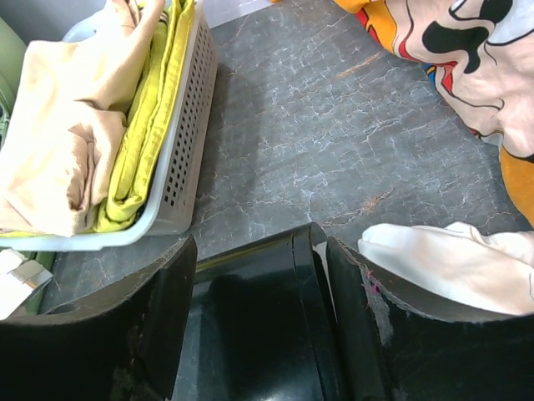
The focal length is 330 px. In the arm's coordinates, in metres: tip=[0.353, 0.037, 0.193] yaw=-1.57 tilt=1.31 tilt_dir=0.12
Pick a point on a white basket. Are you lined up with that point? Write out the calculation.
White basket: at (168, 213)
Where the gripper would land, going straight down: (270, 252)
Error right in the picture: about -0.152 m
Error up in the picture: about 0.081 m
Picture right, in the arm's axes = (cos(yaw), sin(yaw)) = (cos(-1.57), sin(-1.57)) = (0.001, -1.000)
Picture up, in the arm's axes = (-sin(yaw), cos(yaw)) = (1.000, 0.001)
Move = error right * picture right + error up * picture up = -0.152 * (0.001, -1.000) + 0.081 * (1.000, 0.001) = (0.081, 0.152) m
Target = tip + move = (0.353, 0.037) + (0.081, 0.152) = (0.434, 0.189) m
Length of the move = sqrt(0.081^2 + 0.152^2) = 0.172 m
Lined up (within 0.02 m)? 0.172 >= 0.02, so no
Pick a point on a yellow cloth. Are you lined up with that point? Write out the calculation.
Yellow cloth: at (151, 113)
Where the gripper would land, going straight down: (270, 252)
Error right in the picture: about -0.144 m
Error up in the picture: about 0.166 m
Picture right, in the arm's axes = (cos(yaw), sin(yaw)) = (cos(-1.57), sin(-1.57)) = (0.001, -1.000)
Picture up, in the arm's axes = (-sin(yaw), cos(yaw)) = (1.000, 0.001)
Move = error right * picture right + error up * picture up = -0.144 * (0.001, -1.000) + 0.166 * (1.000, 0.001) = (0.166, 0.144) m
Target = tip + move = (0.353, 0.037) + (0.166, 0.144) = (0.519, 0.181) m
Length of the move = sqrt(0.166^2 + 0.144^2) = 0.220 m
Lined up (within 0.02 m)? 0.220 >= 0.02, so no
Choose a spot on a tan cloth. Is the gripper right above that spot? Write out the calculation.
Tan cloth: at (63, 74)
Where the gripper would land, going straight down: (270, 252)
Error right in the picture: about -0.302 m
Error up in the picture: about 0.277 m
Picture right, in the arm's axes = (cos(yaw), sin(yaw)) = (cos(-1.57), sin(-1.57)) = (0.001, -1.000)
Picture up, in the arm's axes = (-sin(yaw), cos(yaw)) = (1.000, 0.001)
Move = error right * picture right + error up * picture up = -0.302 * (0.001, -1.000) + 0.277 * (1.000, 0.001) = (0.277, 0.302) m
Target = tip + move = (0.353, 0.037) + (0.277, 0.302) = (0.630, 0.339) m
Length of the move = sqrt(0.277^2 + 0.302^2) = 0.410 m
Lined up (within 0.02 m)? 0.410 >= 0.02, so no
